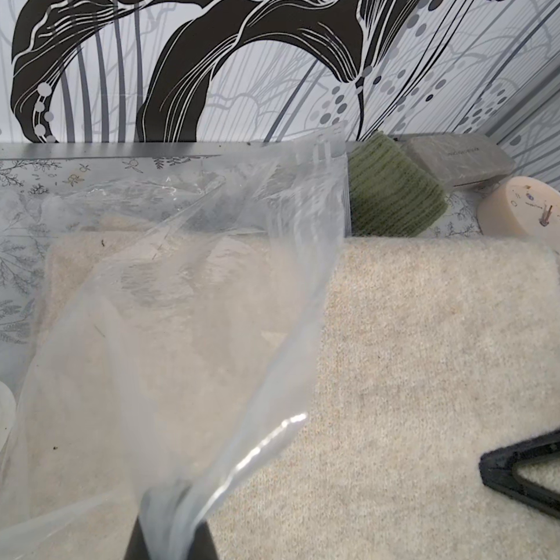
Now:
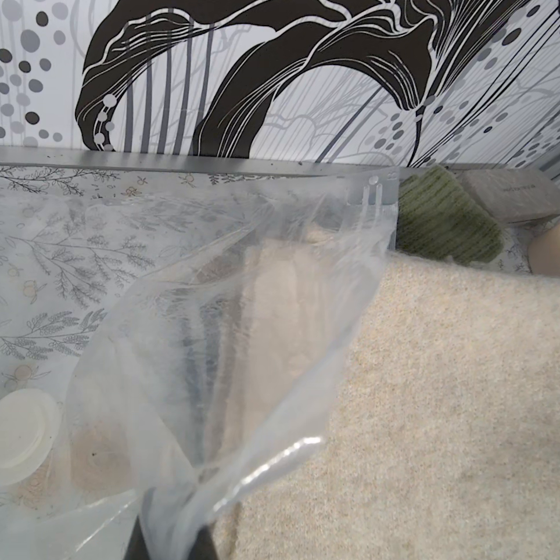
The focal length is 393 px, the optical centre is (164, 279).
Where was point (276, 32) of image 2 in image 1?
[203, 9]
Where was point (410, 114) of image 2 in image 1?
[351, 86]
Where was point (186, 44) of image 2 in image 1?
[113, 26]
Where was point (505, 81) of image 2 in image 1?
[437, 47]
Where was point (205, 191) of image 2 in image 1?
[150, 175]
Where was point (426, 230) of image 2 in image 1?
[371, 196]
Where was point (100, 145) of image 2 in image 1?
[42, 137]
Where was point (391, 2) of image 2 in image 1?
out of view
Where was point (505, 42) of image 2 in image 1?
[431, 8]
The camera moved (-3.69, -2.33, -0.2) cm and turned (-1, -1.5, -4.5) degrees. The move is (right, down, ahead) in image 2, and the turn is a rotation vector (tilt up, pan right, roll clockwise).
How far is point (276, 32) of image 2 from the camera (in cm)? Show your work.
In image 1: (203, 9)
Lens distortion: small, but non-square pixels can throw off triangulation
Depth by eye ≈ 33.9 cm
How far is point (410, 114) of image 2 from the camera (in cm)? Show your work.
In image 1: (351, 86)
Lens distortion: small, but non-square pixels can throw off triangulation
Depth by eye ≈ 45.2 cm
